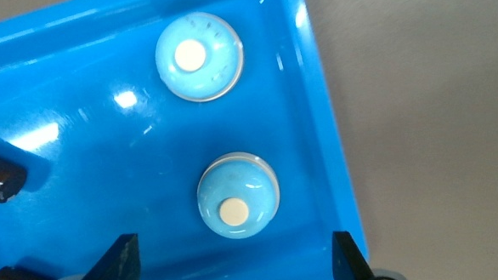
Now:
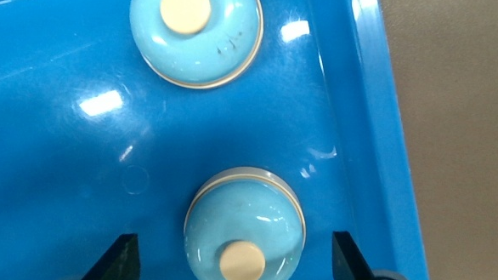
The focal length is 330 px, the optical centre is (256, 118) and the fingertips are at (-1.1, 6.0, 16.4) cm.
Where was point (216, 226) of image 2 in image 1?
[217, 190]
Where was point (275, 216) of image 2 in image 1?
[255, 182]
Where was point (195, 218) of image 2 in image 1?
[203, 186]
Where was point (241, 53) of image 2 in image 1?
[227, 78]
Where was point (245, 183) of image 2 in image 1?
[235, 162]
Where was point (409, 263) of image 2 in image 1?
[345, 209]
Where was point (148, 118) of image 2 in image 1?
[170, 122]
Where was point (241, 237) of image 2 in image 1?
[233, 196]
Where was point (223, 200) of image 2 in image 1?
[221, 174]
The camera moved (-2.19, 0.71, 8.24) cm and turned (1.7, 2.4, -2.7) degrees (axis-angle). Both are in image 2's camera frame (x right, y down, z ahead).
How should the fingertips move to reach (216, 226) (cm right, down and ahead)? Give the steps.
Match in image 1: (217, 190)
Lens distortion: small
With the camera's turn undone = (217, 190) rotated by (-1.7, -2.4, 2.7) degrees = (199, 199)
Parallax in y = 199 - 226 = -27 px
Pixels from centre = 199 - 118 = 81 px
Depth = (focal length * move down - pixels from centre * move ahead) / parallax = (330 * 0.71 - 81 * 8.24) / (-27) = (234.3 - 667.44) / (-27) = -433.14 / (-27) = 16.0 cm
Right of the camera = (x - centre x) * depth / focal length = (216 - 256) * 16.0 / 330 = -1.9 cm
Down from the camera = (y - centre y) * depth / focal length = (226 - 118) * 16.0 / 330 = 5.2 cm
From the fingertips = (right, down, depth) - fingertips = (-1.9, 5.2, 16.0) - (-1.1, 6.0, 16.4) = (-0.8, -0.8, -0.4) cm
Between the fingers? yes
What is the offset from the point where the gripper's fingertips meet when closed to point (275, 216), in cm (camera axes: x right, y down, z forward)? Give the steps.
Match in image 1: (255, 182)
Lens distortion: small
With the camera's turn undone = (255, 182) rotated by (-1.7, -2.4, 2.7) degrees = (238, 192)
Parallax in x = 238 - 275 = -37 px
Pixels from centre = 238 - 256 = -18 px
Depth = (focal length * move right - pixels from centre * move ahead) / parallax = (330 * (-2.19) - (-18) * 8.24) / (-37) = (-722.7 - (-148.32)) / (-37) = -574.38 / (-37) = 15.5 cm
Right of the camera = (x - centre x) * depth / focal length = (275 - 256) * 15.5 / 330 = 0.9 cm
Down from the camera = (y - centre y) * depth / focal length = (216 - 118) * 15.5 / 330 = 4.6 cm
From the fingertips = (right, down, depth) - fingertips = (0.9, 4.6, 15.5) - (-1.1, 6.0, 16.4) = (2.0, -1.4, -0.9) cm
Between the fingers? maybe
